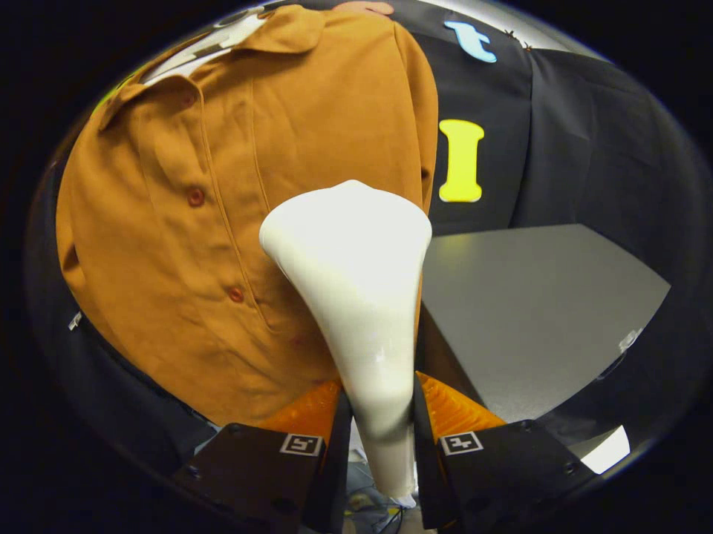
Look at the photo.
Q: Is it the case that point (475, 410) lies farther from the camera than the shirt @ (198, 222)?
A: no
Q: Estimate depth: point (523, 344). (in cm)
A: 17.5
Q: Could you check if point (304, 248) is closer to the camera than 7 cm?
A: no
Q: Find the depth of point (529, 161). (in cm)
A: 67.1
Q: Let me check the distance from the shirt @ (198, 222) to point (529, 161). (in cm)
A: 102.5
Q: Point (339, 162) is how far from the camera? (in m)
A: 0.158
